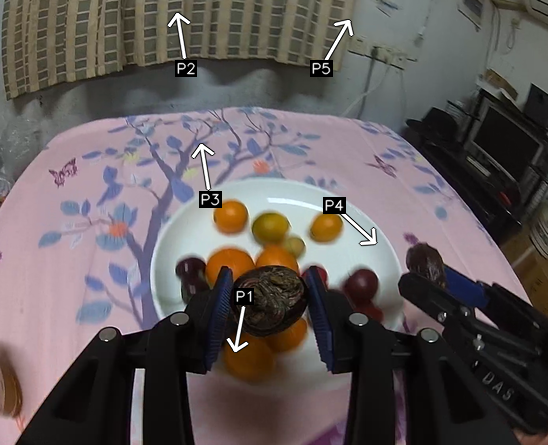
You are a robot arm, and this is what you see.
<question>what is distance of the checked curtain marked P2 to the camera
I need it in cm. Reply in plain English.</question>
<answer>About 50.2 centimeters from the camera.</answer>
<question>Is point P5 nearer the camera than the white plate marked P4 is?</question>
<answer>no</answer>
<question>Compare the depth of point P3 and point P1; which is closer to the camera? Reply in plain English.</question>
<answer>Should be point P1.</answer>
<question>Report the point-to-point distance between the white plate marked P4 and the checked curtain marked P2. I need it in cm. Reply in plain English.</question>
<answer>roughly 82.8 centimeters</answer>
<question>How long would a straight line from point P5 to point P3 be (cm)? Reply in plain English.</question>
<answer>Roughly 74.1 centimeters.</answer>
